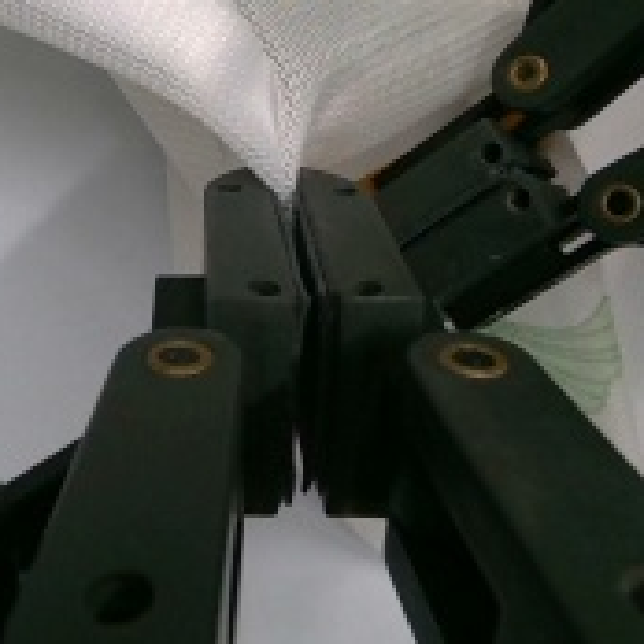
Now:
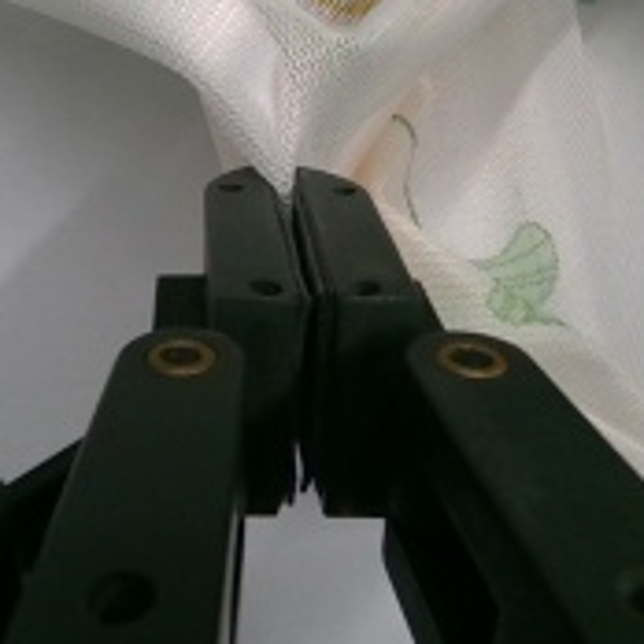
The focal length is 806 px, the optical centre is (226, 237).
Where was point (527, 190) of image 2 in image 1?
hidden
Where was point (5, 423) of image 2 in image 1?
out of view
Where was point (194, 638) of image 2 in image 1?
on the gripper
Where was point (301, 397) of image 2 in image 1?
on the gripper
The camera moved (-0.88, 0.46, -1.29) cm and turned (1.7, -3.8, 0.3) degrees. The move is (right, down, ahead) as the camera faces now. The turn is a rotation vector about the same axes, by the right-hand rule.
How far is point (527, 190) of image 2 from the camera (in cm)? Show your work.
Same point in image 1: hidden, so can't triangulate
Depth ≈ 17.5 cm
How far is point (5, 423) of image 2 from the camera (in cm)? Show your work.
Same point in image 1: out of view, so can't triangulate
Depth ≈ 13.2 cm
